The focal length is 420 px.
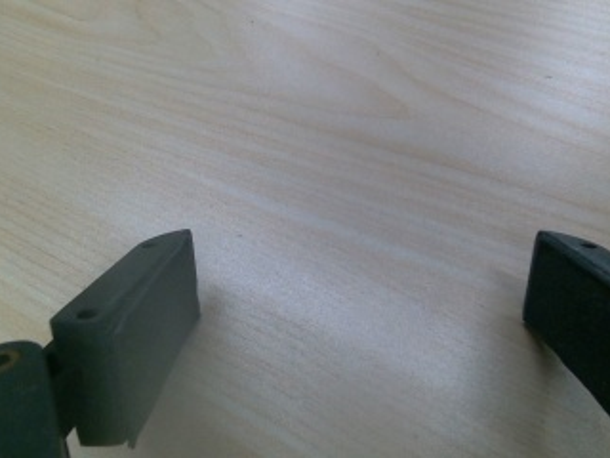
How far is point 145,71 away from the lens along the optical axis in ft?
0.48

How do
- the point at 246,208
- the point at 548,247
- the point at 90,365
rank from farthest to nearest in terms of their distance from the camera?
1. the point at 246,208
2. the point at 548,247
3. the point at 90,365

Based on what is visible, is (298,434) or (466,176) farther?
(466,176)

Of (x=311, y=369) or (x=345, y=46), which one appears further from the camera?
(x=345, y=46)

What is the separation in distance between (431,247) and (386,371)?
3.5 cm

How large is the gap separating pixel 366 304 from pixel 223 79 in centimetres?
9.2

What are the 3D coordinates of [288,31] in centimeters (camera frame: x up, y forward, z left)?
(7.3, 15.4, 0.6)

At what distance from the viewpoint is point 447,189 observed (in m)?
0.12

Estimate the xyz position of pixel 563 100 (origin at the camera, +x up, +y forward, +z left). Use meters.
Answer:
(0.043, 0.133, -0.086)

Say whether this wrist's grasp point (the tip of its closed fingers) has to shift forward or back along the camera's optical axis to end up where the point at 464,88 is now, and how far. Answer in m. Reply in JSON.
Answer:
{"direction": "forward", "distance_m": 0.025}

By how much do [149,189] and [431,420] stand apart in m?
0.10

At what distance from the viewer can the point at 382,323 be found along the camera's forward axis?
10.1cm

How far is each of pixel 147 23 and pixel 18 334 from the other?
0.386ft

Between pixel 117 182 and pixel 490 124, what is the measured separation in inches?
4.57

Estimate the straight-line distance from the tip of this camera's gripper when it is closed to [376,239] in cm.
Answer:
0.6

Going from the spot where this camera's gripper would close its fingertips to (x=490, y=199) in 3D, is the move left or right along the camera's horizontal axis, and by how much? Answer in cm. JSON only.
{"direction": "right", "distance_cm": 3.9}

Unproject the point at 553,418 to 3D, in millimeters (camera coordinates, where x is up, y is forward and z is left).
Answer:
(-42, 89, -55)

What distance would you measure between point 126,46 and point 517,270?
0.495 feet

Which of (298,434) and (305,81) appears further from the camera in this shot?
(305,81)

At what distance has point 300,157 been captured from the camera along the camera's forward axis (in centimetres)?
12.6

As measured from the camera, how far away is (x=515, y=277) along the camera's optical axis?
10.5 centimetres

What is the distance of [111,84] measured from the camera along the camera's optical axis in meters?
0.14

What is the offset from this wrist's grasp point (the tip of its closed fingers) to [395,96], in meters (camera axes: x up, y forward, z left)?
(0.051, 0.025, -0.016)

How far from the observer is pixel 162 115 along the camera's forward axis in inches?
5.38

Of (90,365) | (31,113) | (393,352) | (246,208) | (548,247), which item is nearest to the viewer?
(90,365)

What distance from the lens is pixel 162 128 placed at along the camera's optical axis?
13.4 centimetres

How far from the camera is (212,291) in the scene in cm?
10.7
